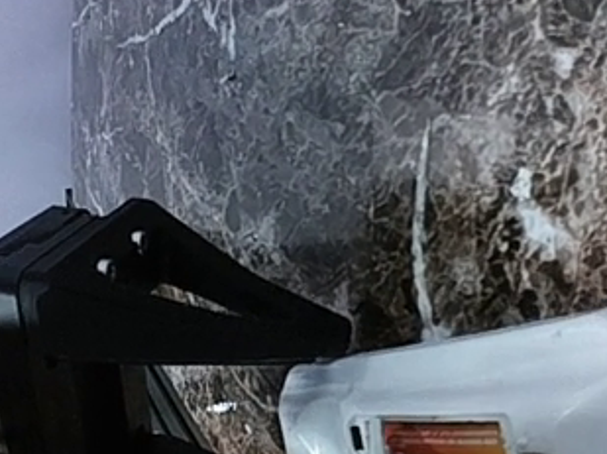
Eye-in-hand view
Measured from the camera, the point at (507, 228) is 12.5 centimetres away.
Measured from the camera, the point at (272, 136) is 22.0 centimetres away.
Measured from the camera, the point at (315, 50) is 18.7 centimetres away.
